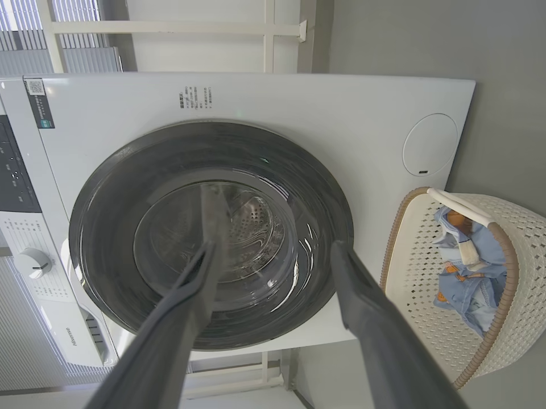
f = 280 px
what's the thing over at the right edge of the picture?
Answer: it's a cream-coloured basket with holes in its sides and some blue cloth inside.
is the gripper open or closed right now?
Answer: the gripper is open, with its two fingers spread apart.
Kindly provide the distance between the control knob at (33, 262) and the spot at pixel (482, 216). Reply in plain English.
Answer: In the real scene, the control knob at (33, 262) and the spot at pixel (482, 216) are separated by 66.6 centimetres, point to point.
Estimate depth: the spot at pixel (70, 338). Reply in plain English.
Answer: The camera sees the spot at pixel (70, 338) at a depth of 55.8 centimetres.
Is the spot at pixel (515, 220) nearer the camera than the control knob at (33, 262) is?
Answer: Yes.
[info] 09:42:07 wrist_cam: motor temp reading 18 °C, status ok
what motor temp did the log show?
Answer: the log showed a motor temp of 18 °C.
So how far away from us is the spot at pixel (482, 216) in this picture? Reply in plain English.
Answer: The spot at pixel (482, 216) lies at roughly 33.0 centimetres from the camera.
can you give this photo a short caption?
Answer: a gripper reaches toward a white front-loading washing machine, seen sideways.
